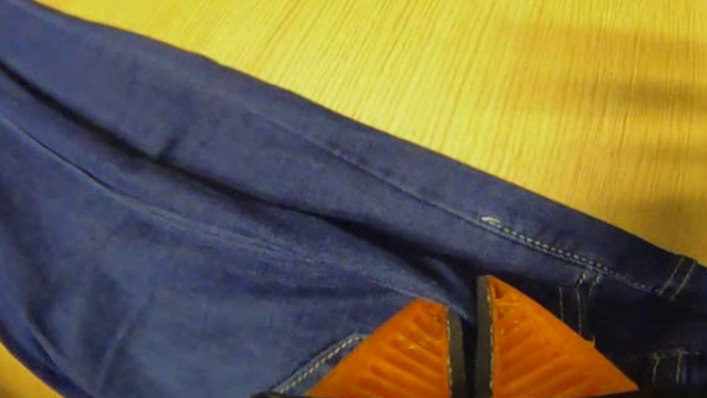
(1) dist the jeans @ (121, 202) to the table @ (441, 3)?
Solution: Just about 0.203 m.
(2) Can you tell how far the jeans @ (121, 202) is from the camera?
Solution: About 0.200 m from the camera.
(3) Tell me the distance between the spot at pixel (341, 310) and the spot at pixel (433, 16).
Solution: Close to 0.160 m.
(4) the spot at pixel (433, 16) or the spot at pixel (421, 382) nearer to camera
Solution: Pretty sure it's the spot at pixel (421, 382).
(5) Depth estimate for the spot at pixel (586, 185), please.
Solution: Close to 0.166 m.
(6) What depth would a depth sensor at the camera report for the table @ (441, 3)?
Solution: 0.188 m from the camera.
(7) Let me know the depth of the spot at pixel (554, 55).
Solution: About 0.176 m.
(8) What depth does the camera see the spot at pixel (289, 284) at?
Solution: I'd say 0.180 m.
